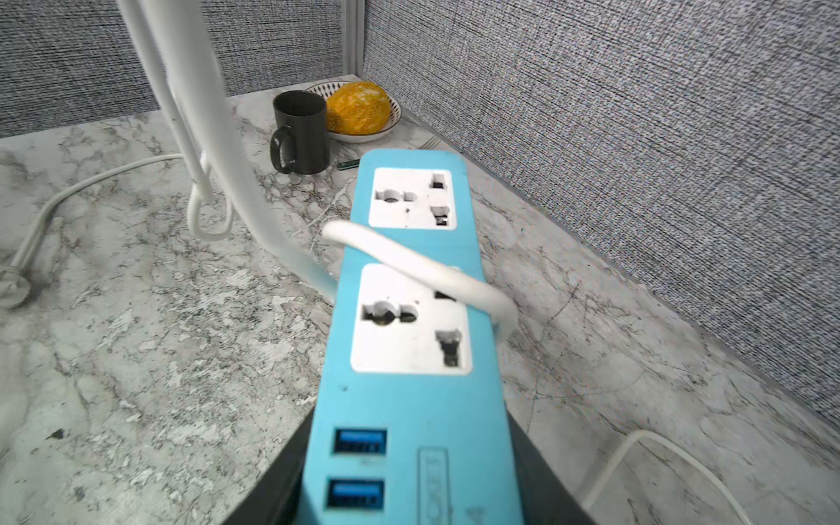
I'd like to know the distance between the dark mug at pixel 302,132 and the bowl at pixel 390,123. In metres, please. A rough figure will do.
0.20 meters
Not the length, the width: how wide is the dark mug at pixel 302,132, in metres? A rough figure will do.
0.08 meters
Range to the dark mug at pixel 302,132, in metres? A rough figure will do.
0.47 meters
